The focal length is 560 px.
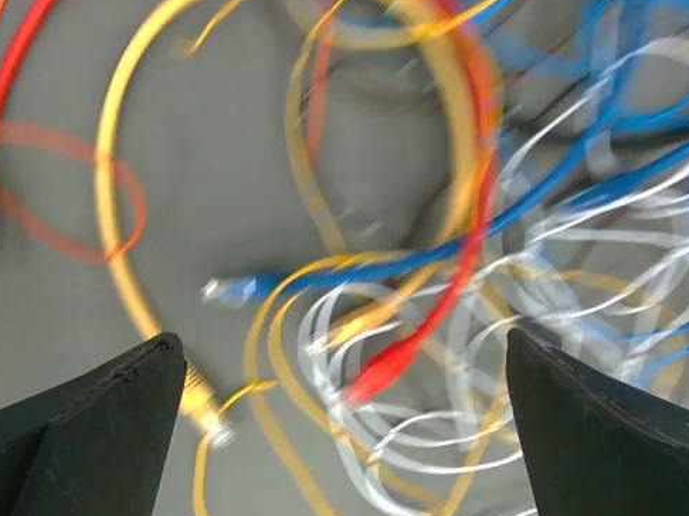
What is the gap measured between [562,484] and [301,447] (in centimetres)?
17.4

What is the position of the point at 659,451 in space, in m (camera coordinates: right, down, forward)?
(0.044, 0.027, 0.075)

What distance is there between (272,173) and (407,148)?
6.3cm

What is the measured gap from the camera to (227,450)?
259 millimetres

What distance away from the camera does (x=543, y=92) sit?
0.860 ft

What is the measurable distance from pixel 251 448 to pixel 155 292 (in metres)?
0.087

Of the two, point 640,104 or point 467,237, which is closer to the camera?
point 467,237

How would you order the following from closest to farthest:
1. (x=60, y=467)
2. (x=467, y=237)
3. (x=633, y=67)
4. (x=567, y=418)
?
(x=60, y=467) < (x=567, y=418) < (x=467, y=237) < (x=633, y=67)

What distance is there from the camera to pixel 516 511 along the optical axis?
0.287 metres

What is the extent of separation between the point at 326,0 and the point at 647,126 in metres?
0.165

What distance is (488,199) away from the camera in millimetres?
243

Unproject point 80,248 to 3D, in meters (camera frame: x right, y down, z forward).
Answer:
(-0.115, -0.004, 0.239)

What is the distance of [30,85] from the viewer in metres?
0.229

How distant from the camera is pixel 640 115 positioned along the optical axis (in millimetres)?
270

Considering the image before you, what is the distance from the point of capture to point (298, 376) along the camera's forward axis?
0.259m

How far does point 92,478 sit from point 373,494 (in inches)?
8.02

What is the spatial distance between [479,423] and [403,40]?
7.34 inches

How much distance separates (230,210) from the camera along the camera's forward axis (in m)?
0.247

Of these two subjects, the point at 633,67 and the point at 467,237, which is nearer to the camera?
the point at 467,237

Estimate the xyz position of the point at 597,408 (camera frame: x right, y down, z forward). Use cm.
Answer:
(4.3, 2.6, 9.4)

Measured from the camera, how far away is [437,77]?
25.4 cm

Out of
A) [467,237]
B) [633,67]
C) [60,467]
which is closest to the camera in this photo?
[60,467]

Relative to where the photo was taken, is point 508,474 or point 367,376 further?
point 508,474
